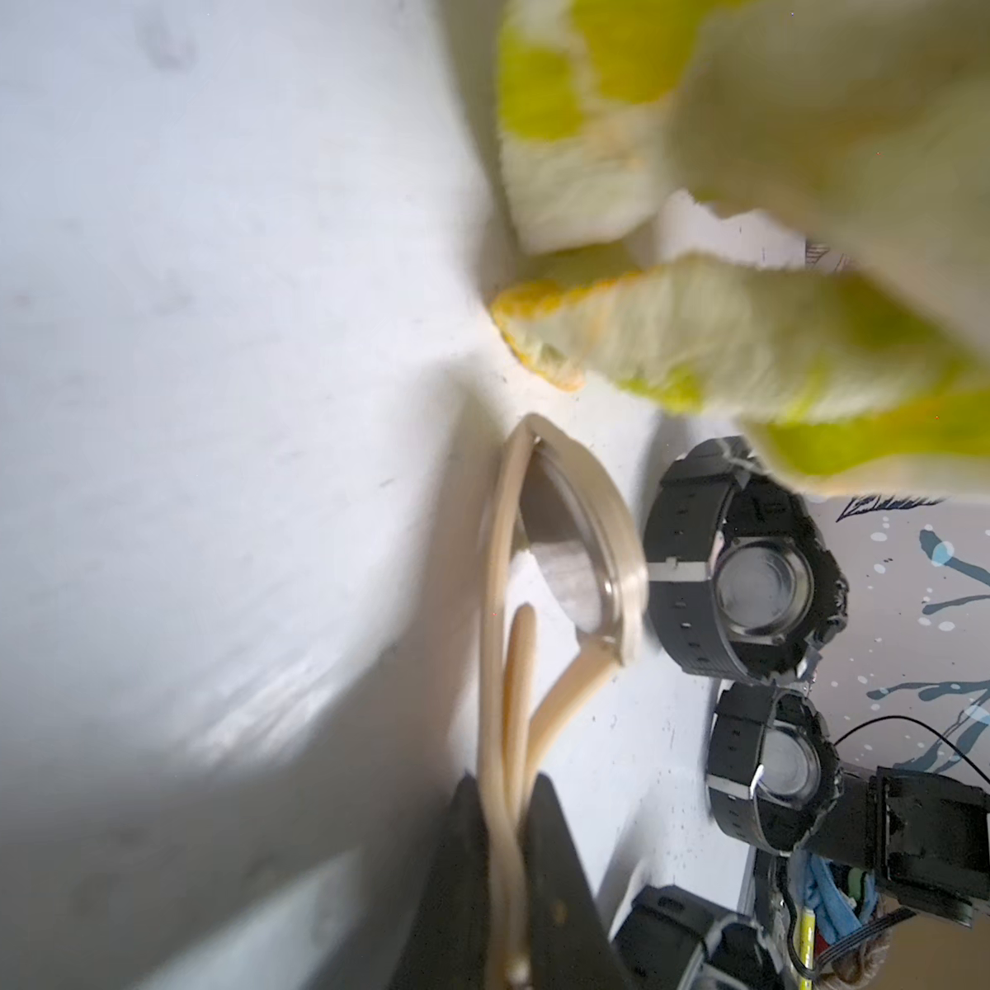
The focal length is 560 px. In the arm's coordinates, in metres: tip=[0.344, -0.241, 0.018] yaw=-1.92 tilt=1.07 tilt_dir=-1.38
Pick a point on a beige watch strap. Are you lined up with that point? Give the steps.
Beige watch strap: at (520, 677)
Going straight down, the gripper lands at: (450, 780)
Error right in the picture ≈ -0.005 m, after correcting for the viewing angle (in raw pixels, the point is right of the landing spot)
Error up in the picture ≈ 0.022 m
Picture right, in the arm's axes = (cos(yaw), sin(yaw)) = (cos(-1.92), sin(-1.92)) = (-0.342, -0.940)
Picture up, in the arm's axes = (-sin(yaw), cos(yaw)) = (0.940, -0.342)
Move = error right * picture right + error up * picture up = -0.005 * (-0.342, -0.940) + 0.022 * (0.940, -0.342) = (0.022, -0.003) m
Goal = tip + move = (0.344, -0.241) + (0.022, -0.003) = (0.366, -0.244) m
Length of the move = sqrt(0.022^2 + (-0.003)^2) = 0.022 m
Lined up (within 0.02 m)? 0.022 >= 0.02, so no
